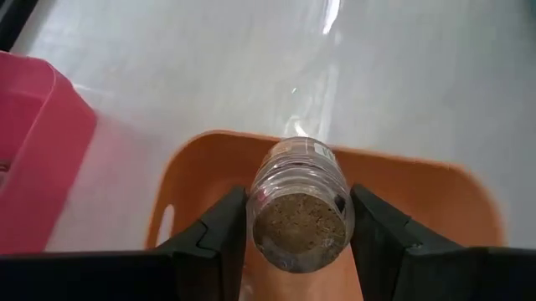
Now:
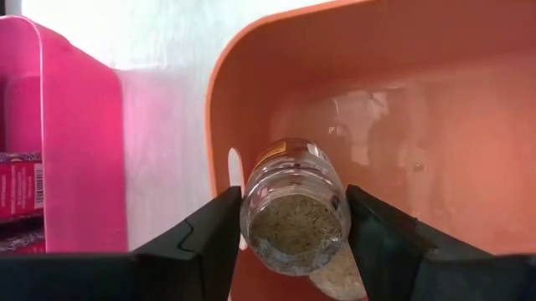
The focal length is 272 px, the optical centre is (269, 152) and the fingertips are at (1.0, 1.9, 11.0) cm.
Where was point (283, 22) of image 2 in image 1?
[236, 136]
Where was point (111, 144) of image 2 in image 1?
[68, 170]
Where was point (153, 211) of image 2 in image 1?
[79, 238]
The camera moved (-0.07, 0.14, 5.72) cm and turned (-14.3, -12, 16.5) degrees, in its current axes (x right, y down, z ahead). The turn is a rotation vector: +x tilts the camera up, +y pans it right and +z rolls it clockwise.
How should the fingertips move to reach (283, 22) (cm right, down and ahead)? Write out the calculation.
In image 1: (236, 136)
Lens distortion: small
Without the rotation = (236, 136) rotated by (14.3, 12, -16.5) degrees = (279, 69)
Parallax in y = 69 - 22 = 47 px
Pixels from centre = 69 - 152 = -83 px
Depth = (focal length × move down - pixels from centre × move ahead) / parallax = (272 × 0.14 - (-83) × 5.72) / 47 = (38.08 - (-474.76)) / 47 = 512.84 / 47 = 10.9 cm
Right of the camera = (x - centre x) × depth / focal length = (283 - 269) × 10.9 / 272 = 0.6 cm
Down from the camera = (y - centre y) × depth / focal length = (22 - 152) × 10.9 / 272 = -5.2 cm
Offset = (right, down, depth) - fingertips = (0.6, -5.2, 10.9) - (1.0, 1.9, 11.0) = (-0.4, -7.1, -0.1) cm
Between the fingers? no
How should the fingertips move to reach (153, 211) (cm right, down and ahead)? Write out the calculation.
In image 1: (79, 238)
Lens distortion: small
Without the rotation = (79, 238) rotated by (14.3, 12, -16.5) degrees = (179, 198)
Parallax in x = 179 - 153 = 26 px
Pixels from centre = 179 - 269 = -90 px
Depth = (focal length × move right - pixels from centre × move ahead) / parallax = (272 × (-0.07) - (-90) × 5.72) / 26 = (-19.04 - (-514.8)) / 26 = 495.76 / 26 = 19.1 cm
Right of the camera = (x - centre x) × depth / focal length = (153 - 269) × 19.1 / 272 = -8.1 cm
Down from the camera = (y - centre y) × depth / focal length = (211 - 152) × 19.1 / 272 = 4.1 cm
Offset = (right, down, depth) - fingertips = (-8.1, 4.1, 19.1) - (1.0, 1.9, 11.0) = (-9.1, 2.2, 8.1) cm
Between the fingers? no
